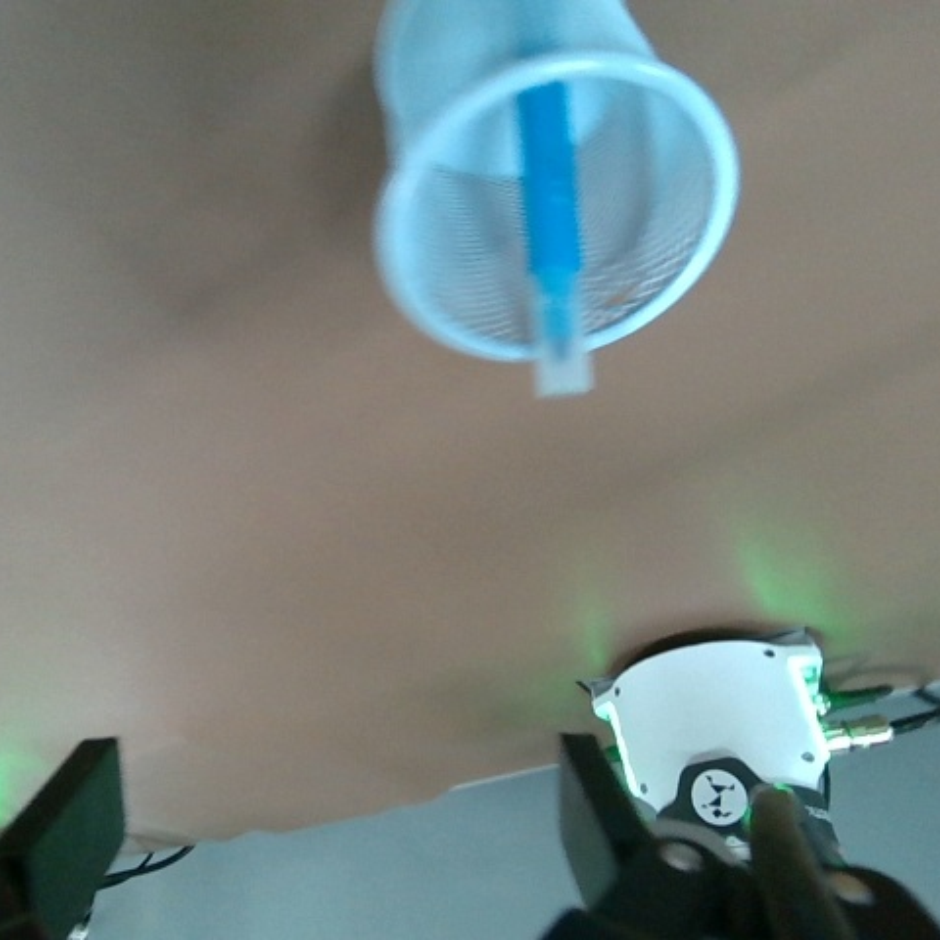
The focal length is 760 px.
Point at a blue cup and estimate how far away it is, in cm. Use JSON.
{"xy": [635, 196], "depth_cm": 22.9}
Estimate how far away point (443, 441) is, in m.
0.404
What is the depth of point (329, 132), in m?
0.269
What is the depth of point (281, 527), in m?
0.462
